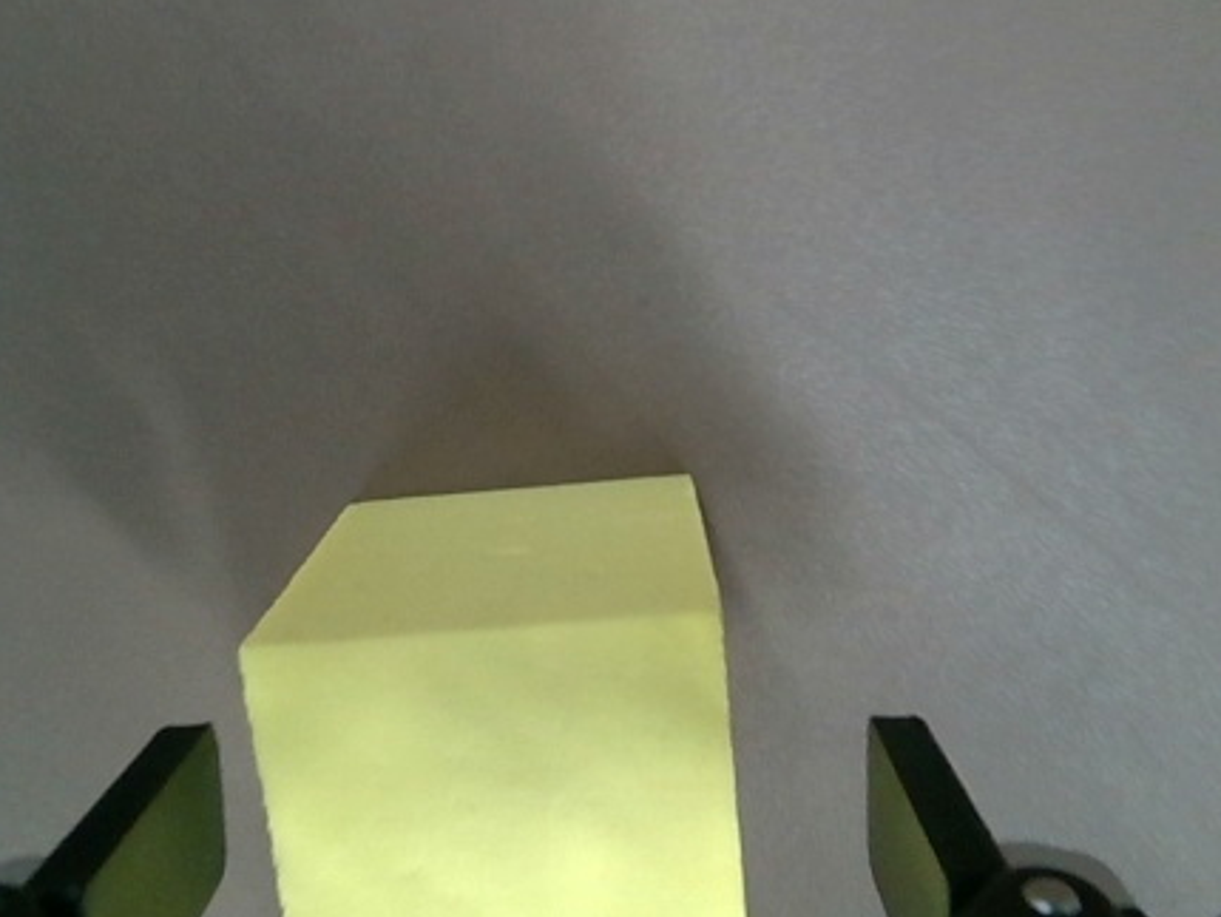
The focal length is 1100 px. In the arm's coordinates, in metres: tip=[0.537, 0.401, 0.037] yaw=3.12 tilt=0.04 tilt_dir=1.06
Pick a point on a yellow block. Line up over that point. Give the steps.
Yellow block: at (504, 748)
Going straight down, the gripper lands at: (545, 739)
Gap right in the picture: about -0.004 m
Gap up in the picture: about 0.008 m
Picture right, in the arm's axes = (cos(yaw), sin(yaw)) = (cos(3.12), sin(3.12)) = (-1.000, 0.022)
Picture up, in the arm's axes = (-sin(yaw), cos(yaw)) = (-0.022, -1.000)
Move = gap right * picture right + gap up * picture up = -0.004 * (-1.000, 0.022) + 0.008 * (-0.022, -1.000) = (0.004, -0.008) m
New position = tip + move = (0.537, 0.401) + (0.004, -0.008) = (0.541, 0.393) m
Distance to move = sqrt(0.004^2 + (-0.008)^2) = 0.009 m
Lined up to begin with (within 0.02 m)? 0.009 < 0.02, so yes
